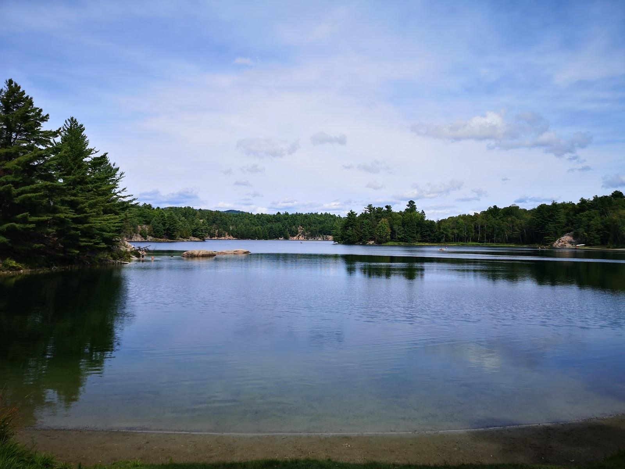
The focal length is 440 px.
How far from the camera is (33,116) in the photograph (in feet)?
135

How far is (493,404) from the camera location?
38.5 feet

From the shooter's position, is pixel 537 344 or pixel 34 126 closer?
pixel 537 344

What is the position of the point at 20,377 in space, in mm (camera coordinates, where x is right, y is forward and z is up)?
(-8658, 12969, -4245)

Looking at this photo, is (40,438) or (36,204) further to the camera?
(36,204)

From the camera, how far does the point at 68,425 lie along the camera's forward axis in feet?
31.8

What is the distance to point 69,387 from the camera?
12.4 meters

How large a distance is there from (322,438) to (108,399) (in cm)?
603

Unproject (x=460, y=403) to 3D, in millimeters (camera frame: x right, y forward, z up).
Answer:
(3972, 11750, -4539)

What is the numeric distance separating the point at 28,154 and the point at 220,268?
26.4 m

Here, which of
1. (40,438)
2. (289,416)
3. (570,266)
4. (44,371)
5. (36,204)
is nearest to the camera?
(40,438)

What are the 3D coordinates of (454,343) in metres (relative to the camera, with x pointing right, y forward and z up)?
(6.03, 18.62, -4.65)

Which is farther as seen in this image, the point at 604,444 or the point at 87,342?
the point at 87,342

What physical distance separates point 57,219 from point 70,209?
2137mm

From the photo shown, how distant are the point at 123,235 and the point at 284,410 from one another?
71.3 m

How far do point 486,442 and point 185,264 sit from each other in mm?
58790

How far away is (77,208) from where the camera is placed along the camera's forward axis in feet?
155

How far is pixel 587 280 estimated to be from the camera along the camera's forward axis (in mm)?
43625

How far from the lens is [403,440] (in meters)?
9.21

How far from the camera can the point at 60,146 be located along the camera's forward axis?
1673 inches

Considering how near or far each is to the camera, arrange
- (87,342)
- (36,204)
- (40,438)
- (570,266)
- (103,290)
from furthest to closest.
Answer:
(570,266) > (36,204) > (103,290) > (87,342) > (40,438)

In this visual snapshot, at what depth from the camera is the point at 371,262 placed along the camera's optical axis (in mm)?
71750

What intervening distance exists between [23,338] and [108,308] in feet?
25.8
